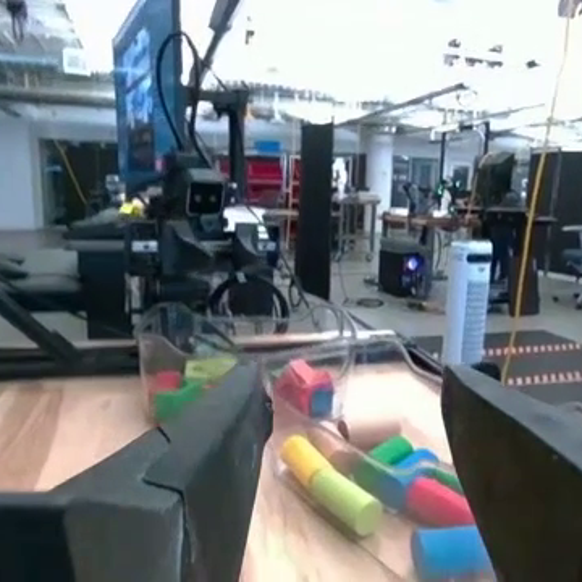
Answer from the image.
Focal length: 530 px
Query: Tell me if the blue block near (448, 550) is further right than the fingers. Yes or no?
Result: yes
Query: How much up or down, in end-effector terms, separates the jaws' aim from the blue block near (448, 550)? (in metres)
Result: Estimate: 0.237 m down.
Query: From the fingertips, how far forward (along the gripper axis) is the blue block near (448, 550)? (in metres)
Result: About 0.179 m.
